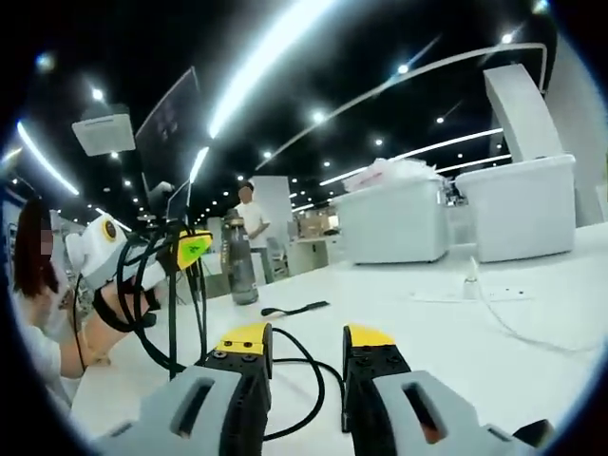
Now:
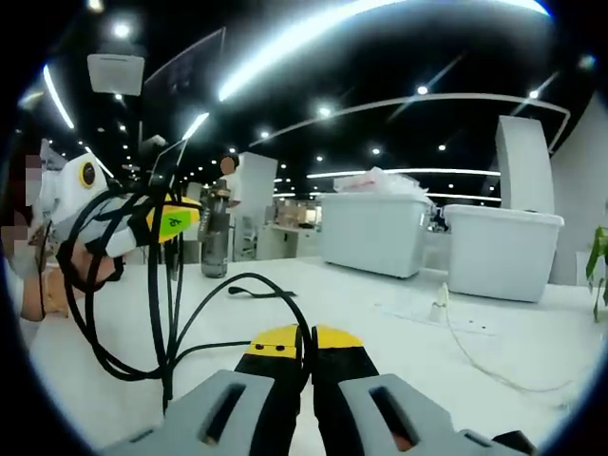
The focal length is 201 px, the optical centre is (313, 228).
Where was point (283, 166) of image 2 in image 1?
[294, 180]
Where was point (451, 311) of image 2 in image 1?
[486, 283]
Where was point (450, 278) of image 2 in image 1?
[479, 249]
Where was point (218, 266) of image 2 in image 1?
[248, 292]
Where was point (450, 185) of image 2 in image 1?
[459, 155]
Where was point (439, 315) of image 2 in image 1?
[473, 291]
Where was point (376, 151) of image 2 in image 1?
[379, 142]
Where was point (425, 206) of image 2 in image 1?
[436, 183]
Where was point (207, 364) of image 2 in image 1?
hidden
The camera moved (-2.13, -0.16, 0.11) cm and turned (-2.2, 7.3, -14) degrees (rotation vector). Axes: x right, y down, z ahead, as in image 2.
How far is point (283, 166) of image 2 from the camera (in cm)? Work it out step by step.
Same point in image 1: (294, 180)
Lens distortion: small
Corrected for the turn = (294, 180) rotated by (2.2, -7.3, 14) degrees = (281, 165)
Parallax in x = 281 − 283 = -2 px, too small to triangulate
Depth ≈ 576.6 cm
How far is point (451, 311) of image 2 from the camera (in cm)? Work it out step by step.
Same point in image 1: (486, 283)
Lens distortion: too large to triangulate
Depth ≈ 33.4 cm
